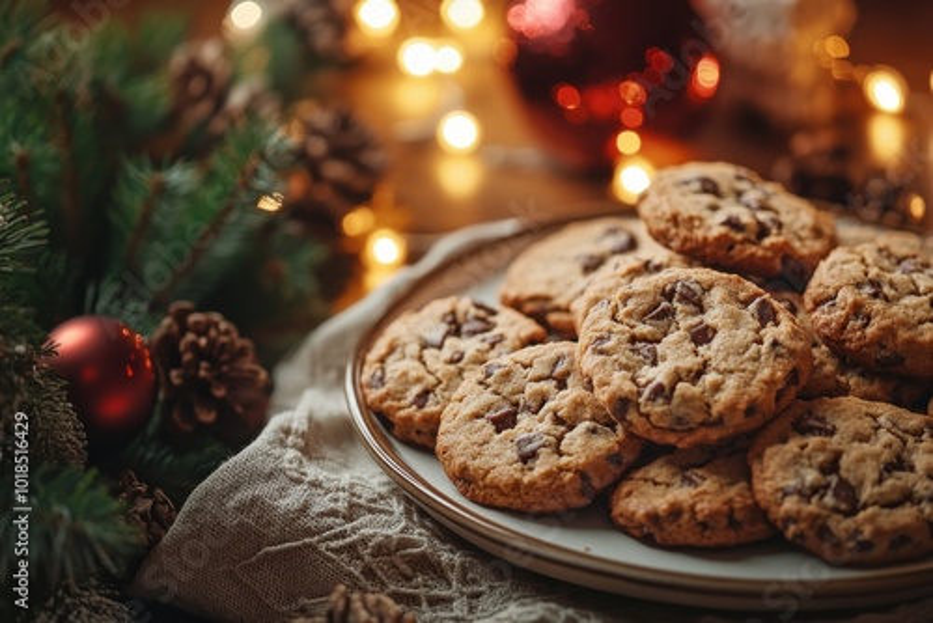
- Tell me the width of the pine cone at (209, 375) in the real world. Measure in centimeters. Tell me briefly.
- roughly 3.8 centimeters
- Compute the real length of the red ornament ball at (105, 377). Measure in centimeters. Tell me briefly.
- 4.5 centimeters end to end.
- In the real world, how wide is the chocolate chip cookie at (693, 357), in centimeters? Tell me briefly.
- It's about 7.3 centimeters across.
